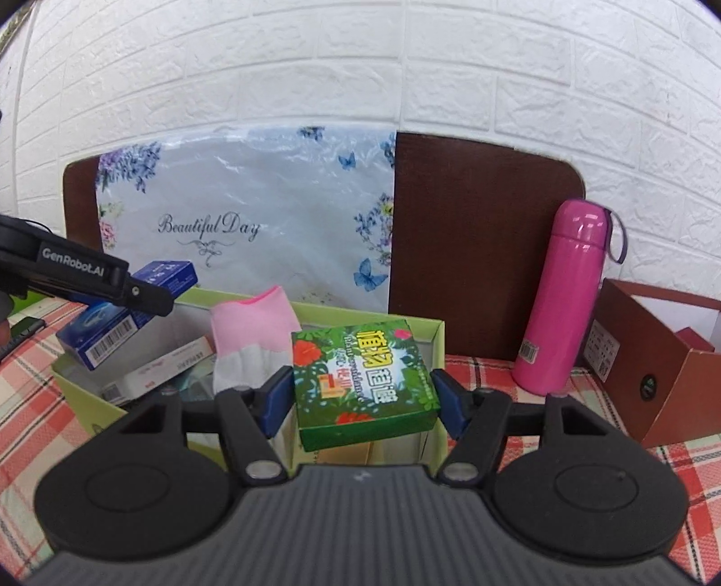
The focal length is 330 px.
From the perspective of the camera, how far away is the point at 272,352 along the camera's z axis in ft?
0.79

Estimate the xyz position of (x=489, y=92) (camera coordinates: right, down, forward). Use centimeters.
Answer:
(13.9, -21.6, 29.9)

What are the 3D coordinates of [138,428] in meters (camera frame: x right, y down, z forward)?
(-0.056, 0.035, 0.066)

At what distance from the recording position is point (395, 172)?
332 mm

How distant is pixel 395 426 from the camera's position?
0.12 metres

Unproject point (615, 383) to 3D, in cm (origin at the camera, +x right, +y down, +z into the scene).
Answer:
(27.2, 9.8, 27.2)

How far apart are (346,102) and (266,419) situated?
34.9 centimetres

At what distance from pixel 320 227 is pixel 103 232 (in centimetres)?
39.7

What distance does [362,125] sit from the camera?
13.23 inches

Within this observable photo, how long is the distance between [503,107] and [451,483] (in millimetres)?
369

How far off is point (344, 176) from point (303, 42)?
18.2 centimetres

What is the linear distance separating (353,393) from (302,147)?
29.8 centimetres

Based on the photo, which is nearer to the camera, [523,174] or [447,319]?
[523,174]

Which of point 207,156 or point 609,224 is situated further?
point 207,156

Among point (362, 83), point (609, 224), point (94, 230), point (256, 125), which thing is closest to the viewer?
point (609, 224)

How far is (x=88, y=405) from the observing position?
164 mm

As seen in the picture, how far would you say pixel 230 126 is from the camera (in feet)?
1.19

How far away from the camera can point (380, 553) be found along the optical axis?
3.7 cm

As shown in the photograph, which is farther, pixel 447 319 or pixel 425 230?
pixel 447 319

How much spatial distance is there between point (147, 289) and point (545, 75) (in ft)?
1.39

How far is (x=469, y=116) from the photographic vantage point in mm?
315

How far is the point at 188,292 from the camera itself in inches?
11.82

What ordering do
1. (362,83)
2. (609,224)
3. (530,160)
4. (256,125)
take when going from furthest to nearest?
1. (256,125)
2. (362,83)
3. (530,160)
4. (609,224)
